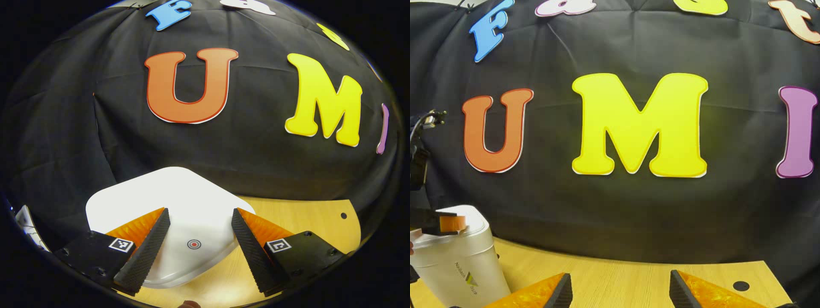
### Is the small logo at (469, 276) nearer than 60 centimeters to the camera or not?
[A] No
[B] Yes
[B]

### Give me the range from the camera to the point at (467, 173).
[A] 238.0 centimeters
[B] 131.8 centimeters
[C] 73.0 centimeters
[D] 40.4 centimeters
[C]

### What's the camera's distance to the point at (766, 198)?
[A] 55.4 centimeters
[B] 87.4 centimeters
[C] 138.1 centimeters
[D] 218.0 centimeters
[A]

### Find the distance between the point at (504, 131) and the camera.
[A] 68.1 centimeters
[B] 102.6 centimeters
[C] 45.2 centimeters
[A]

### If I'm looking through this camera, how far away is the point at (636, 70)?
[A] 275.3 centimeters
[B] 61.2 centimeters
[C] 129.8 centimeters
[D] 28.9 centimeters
[B]

